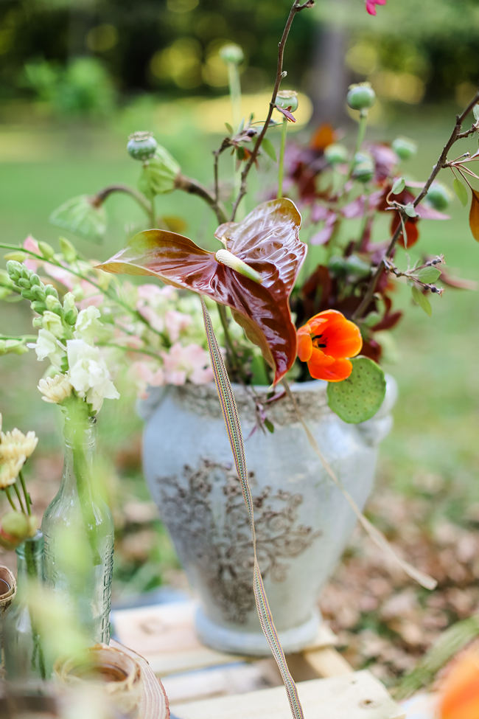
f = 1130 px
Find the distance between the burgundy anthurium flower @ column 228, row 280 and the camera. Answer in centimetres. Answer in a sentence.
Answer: From the viewpoint of this photo, the burgundy anthurium flower @ column 228, row 280 is 91.9 cm away.
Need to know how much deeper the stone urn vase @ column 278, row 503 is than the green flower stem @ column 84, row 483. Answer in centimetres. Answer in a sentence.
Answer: The distance from the camera to the stone urn vase @ column 278, row 503 exceeds that to the green flower stem @ column 84, row 483 by 20.9 cm.
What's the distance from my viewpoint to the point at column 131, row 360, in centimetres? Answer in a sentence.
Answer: The point at column 131, row 360 is at a depth of 112.9 cm.
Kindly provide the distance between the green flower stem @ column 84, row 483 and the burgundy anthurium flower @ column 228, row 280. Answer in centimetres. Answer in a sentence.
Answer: The distance of the green flower stem @ column 84, row 483 from the burgundy anthurium flower @ column 228, row 280 is about 20.4 cm.
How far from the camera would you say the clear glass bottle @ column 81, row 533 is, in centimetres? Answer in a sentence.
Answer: The distance between the lens and the clear glass bottle @ column 81, row 533 is 92.4 cm.
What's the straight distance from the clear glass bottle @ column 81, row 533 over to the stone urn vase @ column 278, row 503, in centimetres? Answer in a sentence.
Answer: The distance of the clear glass bottle @ column 81, row 533 from the stone urn vase @ column 278, row 503 is about 27.2 cm.
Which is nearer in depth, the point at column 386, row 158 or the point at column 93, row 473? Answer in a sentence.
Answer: Comparing how far the point at column 386, row 158 and the point at column 93, row 473 are from the camera, the nearer is the point at column 93, row 473.
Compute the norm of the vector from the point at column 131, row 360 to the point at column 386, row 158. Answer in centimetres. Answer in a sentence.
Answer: A straight line from the point at column 131, row 360 to the point at column 386, row 158 would be 35.6 cm long.
